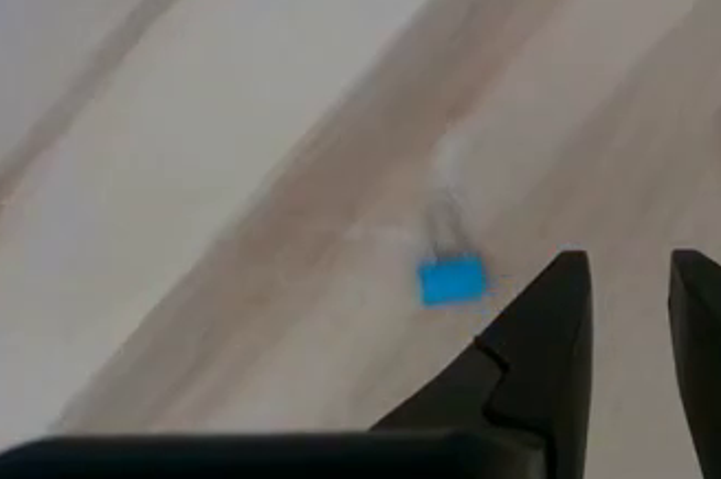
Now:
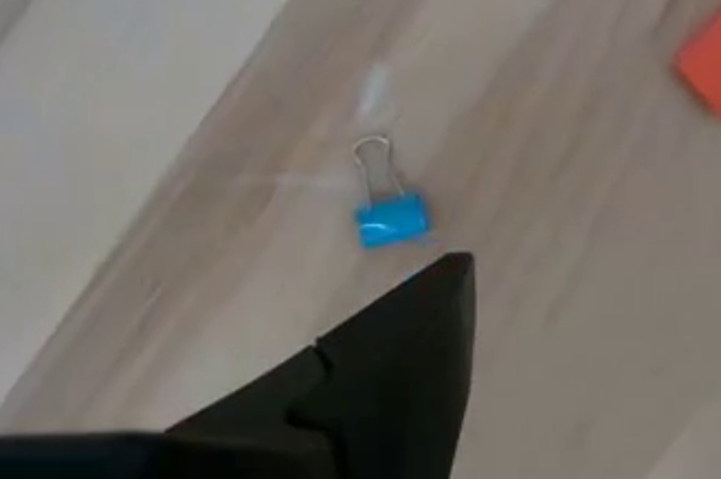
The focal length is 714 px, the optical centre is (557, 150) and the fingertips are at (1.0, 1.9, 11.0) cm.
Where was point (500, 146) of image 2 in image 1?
[561, 217]
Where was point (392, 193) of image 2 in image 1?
[455, 252]
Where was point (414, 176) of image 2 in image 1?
[476, 240]
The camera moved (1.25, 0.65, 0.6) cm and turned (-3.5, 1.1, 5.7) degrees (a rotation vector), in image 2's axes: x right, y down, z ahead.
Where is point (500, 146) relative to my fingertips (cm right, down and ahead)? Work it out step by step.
In image 1: (561, 217)
Lens distortion: small
Corrected for the turn = (561, 217) rotated by (3.5, -1.1, -5.7) degrees = (552, 173)
Disparity in x = 552 - 500 = 52 px
Pixels from centre = 552 - 557 = -5 px
Depth = (focal length × move right - pixels from centre × move ahead) / disparity = (714 × 1.25 - (-5) × 0.6) / 52 = (892.5 - (-3)) / 52 = 895.5 / 52 = 17.2 cm
Right of the camera = (x - centre x) × depth / focal length = (500 - 557) × 17.2 / 714 = -1.4 cm
Down from the camera = (y - centre y) × depth / focal length = (146 - 150) × 17.2 / 714 = -0.1 cm
From the fingertips = (right, down, depth) - fingertips = (-1.4, -0.1, 17.2) - (1.0, 1.9, 11.0) = (-2.4, -2.0, 6.2) cm
Would closing now pinch that exact spot? no
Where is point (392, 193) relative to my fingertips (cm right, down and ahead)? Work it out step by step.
In image 1: (455, 252)
Lens distortion: small
Corrected for the turn = (455, 252) rotated by (3.5, -1.1, -5.7) degrees = (450, 218)
Disparity in x = 450 - 392 = 58 px
Pixels from centre = 450 - 557 = -107 px
Depth = (focal length × move right - pixels from centre × move ahead) / disparity = (714 × 1.25 - (-107) × 0.6) / 58 = (892.5 - (-64.2)) / 58 = 956.7 / 58 = 16.5 cm
Right of the camera = (x - centre x) × depth / focal length = (392 - 557) × 16.5 / 714 = -3.8 cm
Down from the camera = (y - centre y) × depth / focal length = (193 - 150) × 16.5 / 714 = 1.0 cm
From the fingertips = (right, down, depth) - fingertips = (-3.8, 1.0, 16.5) - (1.0, 1.9, 11.0) = (-4.8, -0.9, 5.5) cm
Would closing now pinch that exact spot? no
